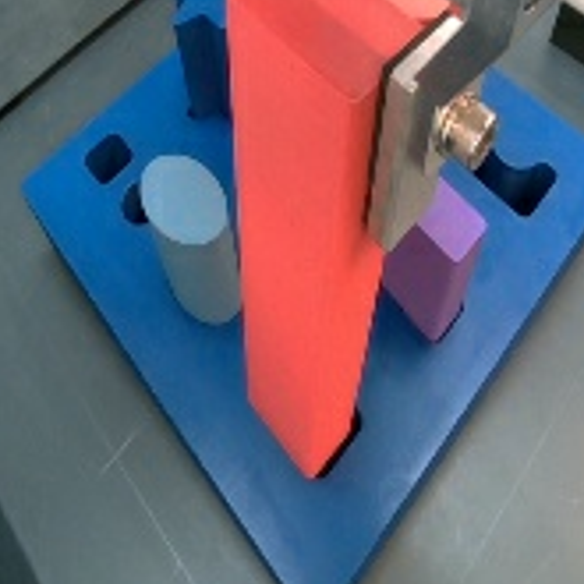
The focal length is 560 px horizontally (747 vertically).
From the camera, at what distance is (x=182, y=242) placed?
21.9 cm

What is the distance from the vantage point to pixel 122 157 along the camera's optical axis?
32.1 cm

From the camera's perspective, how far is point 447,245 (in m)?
0.211

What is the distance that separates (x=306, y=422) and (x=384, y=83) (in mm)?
109

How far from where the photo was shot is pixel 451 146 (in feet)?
0.365

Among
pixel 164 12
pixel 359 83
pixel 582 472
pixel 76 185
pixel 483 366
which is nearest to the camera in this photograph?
pixel 359 83

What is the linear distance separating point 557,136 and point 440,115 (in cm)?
21.7

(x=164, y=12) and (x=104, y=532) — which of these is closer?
(x=104, y=532)

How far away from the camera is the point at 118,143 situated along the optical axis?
31.2 cm

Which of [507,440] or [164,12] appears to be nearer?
[507,440]

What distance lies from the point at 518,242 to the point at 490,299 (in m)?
0.030

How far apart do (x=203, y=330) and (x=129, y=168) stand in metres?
0.088

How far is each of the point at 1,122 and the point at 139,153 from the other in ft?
0.506

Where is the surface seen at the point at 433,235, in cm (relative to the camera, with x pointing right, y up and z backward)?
(5.5, 1.6, -21.3)

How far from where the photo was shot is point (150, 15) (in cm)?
42.4

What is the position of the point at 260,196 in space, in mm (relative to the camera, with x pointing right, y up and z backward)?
(-9, 19, -150)

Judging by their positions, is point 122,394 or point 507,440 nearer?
point 507,440

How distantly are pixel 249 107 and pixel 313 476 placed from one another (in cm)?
12.8

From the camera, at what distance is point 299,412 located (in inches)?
7.76

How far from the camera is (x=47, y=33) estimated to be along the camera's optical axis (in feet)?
1.302

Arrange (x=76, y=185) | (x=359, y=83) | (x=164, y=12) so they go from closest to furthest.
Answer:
1. (x=359, y=83)
2. (x=76, y=185)
3. (x=164, y=12)

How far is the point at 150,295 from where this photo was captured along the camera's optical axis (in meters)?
0.269

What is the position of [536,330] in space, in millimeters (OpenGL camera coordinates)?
(135, -16, -305)
